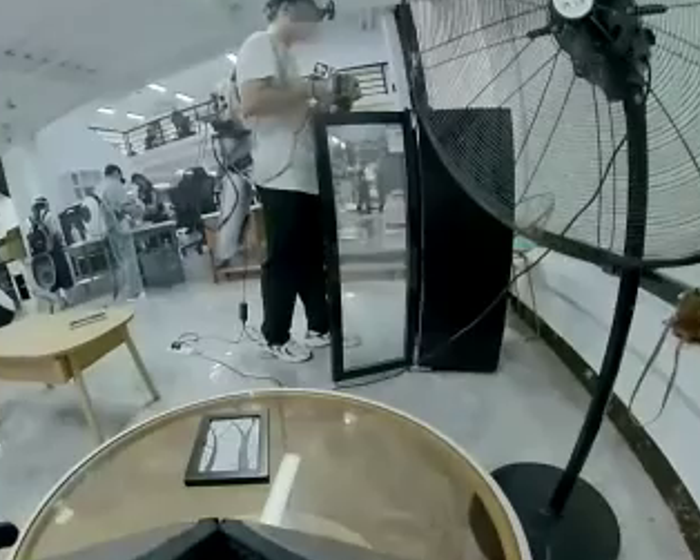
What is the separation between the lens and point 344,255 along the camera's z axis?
4.378 feet

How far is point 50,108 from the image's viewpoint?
10.691ft

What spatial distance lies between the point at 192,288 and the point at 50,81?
122.85 inches

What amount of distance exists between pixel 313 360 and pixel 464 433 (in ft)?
2.743

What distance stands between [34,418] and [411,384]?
1.873m

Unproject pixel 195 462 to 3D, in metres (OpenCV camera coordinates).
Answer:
(-0.197, 0.245, 0.372)

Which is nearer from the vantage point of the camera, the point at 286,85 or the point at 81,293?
the point at 286,85

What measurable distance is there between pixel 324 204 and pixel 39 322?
56.56 inches

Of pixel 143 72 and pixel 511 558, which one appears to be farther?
pixel 143 72

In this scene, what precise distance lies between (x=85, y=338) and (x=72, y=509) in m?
0.865

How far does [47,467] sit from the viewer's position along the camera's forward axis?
0.800 m

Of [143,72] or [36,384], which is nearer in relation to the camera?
[36,384]

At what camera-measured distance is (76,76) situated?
3.016 m

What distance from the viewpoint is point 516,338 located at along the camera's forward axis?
1.910 m

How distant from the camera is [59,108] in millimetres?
3367

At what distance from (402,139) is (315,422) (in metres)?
1.138

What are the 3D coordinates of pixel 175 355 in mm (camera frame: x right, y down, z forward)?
(-1033, 435, 1793)

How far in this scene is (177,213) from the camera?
165.22 inches

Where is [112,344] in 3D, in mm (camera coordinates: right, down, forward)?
(-900, 222, 1058)

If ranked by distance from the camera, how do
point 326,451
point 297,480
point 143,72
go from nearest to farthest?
point 297,480 → point 326,451 → point 143,72

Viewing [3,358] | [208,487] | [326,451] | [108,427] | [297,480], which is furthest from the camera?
[108,427]

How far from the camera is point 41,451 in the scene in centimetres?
87.1

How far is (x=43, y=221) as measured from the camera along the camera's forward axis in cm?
304.5
